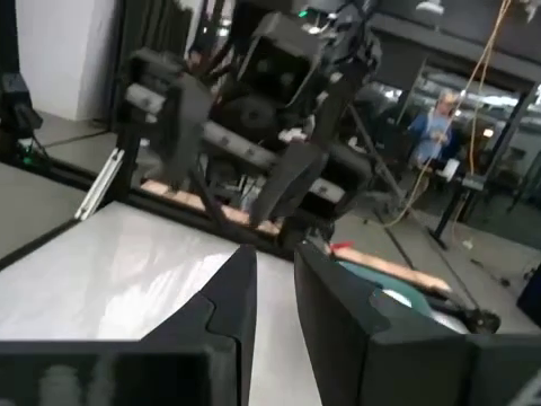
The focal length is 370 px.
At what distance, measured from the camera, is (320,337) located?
8.7 centimetres

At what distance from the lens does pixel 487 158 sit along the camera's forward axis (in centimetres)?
416.4

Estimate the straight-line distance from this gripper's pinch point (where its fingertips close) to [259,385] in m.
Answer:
0.34

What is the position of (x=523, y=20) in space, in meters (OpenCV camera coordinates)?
(2.495, -1.799, 3.737)

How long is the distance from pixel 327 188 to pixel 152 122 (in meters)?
0.13

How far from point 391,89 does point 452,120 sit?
2.390ft

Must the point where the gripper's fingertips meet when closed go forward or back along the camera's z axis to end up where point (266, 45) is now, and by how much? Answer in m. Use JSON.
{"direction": "forward", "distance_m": 0.125}

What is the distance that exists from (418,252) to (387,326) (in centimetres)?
379.5

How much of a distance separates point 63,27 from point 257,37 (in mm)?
4213

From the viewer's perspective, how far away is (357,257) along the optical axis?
2.677 feet

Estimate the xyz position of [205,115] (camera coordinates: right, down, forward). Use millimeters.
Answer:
(-41, -55, 227)

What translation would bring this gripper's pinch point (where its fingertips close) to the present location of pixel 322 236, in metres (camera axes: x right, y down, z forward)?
(0.106, 0.053, 0.678)

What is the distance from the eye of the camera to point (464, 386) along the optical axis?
0.04 m

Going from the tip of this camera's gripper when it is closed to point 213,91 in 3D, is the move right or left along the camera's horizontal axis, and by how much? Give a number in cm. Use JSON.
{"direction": "left", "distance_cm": 4.4}

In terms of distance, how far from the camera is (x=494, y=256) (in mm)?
4038

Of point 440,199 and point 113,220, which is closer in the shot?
point 113,220

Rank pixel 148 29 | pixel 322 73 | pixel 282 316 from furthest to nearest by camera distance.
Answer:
pixel 148 29, pixel 282 316, pixel 322 73

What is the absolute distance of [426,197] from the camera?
4.04 meters

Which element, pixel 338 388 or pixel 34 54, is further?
pixel 34 54

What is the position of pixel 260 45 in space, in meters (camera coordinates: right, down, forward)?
(-0.007, -0.102, 0.236)

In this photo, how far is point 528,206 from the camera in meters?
4.41

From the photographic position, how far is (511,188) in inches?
171.41

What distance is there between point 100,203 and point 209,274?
0.27 m

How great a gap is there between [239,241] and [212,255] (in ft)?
0.29

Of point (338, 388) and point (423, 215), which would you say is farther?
point (423, 215)

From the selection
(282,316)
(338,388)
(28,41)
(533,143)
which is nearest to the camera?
(338,388)

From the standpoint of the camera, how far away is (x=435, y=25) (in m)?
3.76
